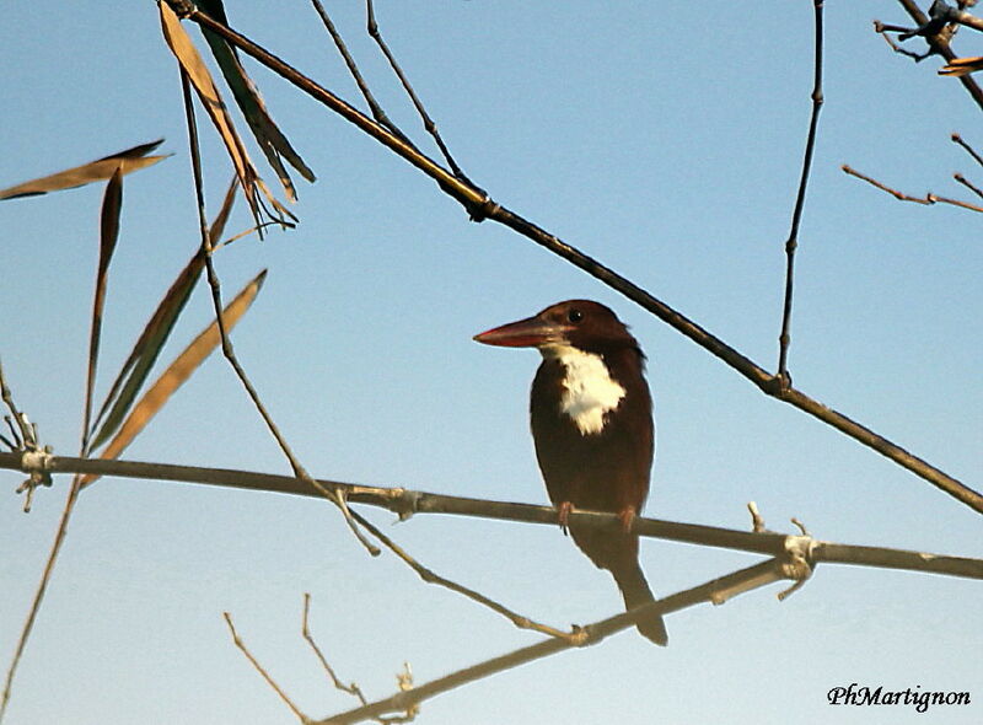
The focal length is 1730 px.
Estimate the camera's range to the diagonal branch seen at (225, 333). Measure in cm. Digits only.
108.0
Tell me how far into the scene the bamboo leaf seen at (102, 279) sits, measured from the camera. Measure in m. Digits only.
1.165
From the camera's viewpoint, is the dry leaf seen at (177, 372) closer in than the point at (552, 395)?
Yes
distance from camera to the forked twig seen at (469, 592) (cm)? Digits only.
110.2
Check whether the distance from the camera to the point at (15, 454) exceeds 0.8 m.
Yes
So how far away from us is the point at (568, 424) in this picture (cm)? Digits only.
168.1
